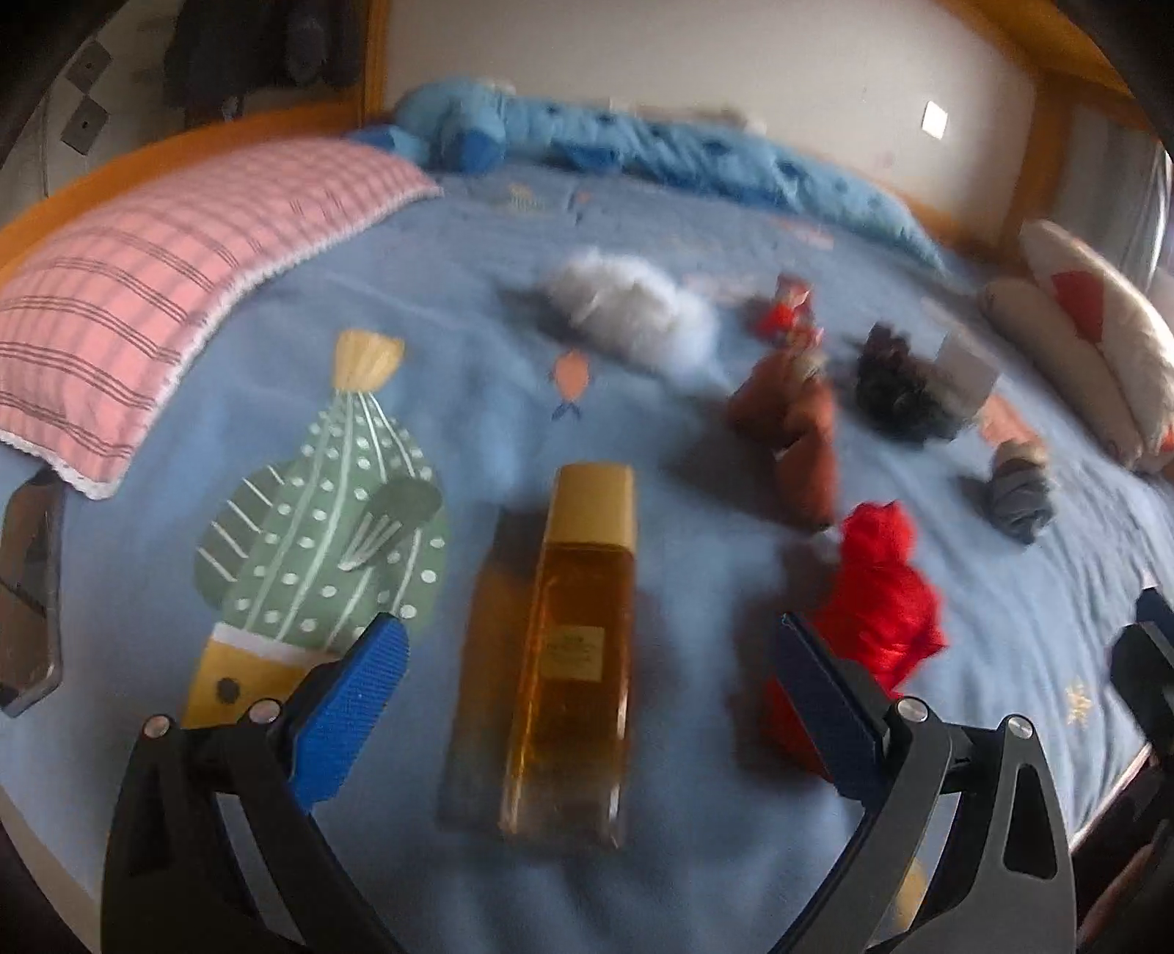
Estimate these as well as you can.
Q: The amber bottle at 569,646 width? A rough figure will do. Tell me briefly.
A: About 3 cm.
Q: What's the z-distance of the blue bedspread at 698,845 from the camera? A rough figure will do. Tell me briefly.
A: Estimated at 9 cm.
